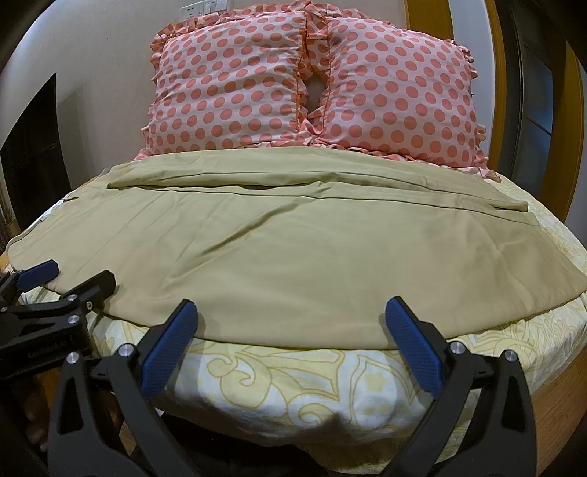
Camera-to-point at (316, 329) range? The z-distance from the camera to the point at (316, 329) is 10.2 centimeters.
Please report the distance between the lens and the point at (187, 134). The point at (187, 134) lies at roughly 44.6 centimeters from the camera.
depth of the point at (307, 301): The point at (307, 301) sits 11.8 centimeters from the camera.
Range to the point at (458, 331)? The point at (458, 331) lies at roughly 9.0 centimeters from the camera.
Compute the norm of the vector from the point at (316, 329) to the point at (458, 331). Taking depth into account, the point at (316, 329) and the point at (458, 331) are 7.9 centimeters apart.
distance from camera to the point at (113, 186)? The depth of the point at (113, 186) is 28.3 centimeters.
